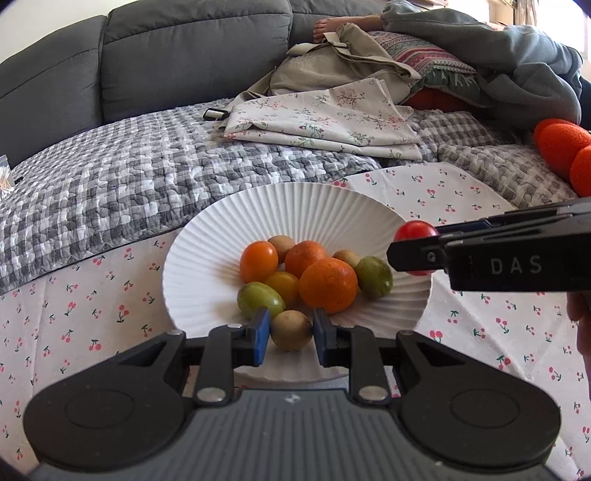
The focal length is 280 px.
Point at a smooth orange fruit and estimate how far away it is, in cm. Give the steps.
Location: (329, 283)
Edge pixels: (301, 276), (356, 293)
Size in the image = √((356 - 301)² + (293 - 276)²) = 58 px
True size ≈ 4.1 cm
Distance = focal length × true size / size in the image = 280 × 4.1 / 58 = 19.8 cm
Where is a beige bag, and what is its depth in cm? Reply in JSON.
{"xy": [349, 56], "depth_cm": 51.0}
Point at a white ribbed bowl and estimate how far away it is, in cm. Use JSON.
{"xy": [202, 283], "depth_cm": 21.0}
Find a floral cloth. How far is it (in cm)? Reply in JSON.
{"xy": [355, 117], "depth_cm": 44.1}
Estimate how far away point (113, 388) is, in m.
0.053
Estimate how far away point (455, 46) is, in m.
0.438
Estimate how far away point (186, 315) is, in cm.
17.4
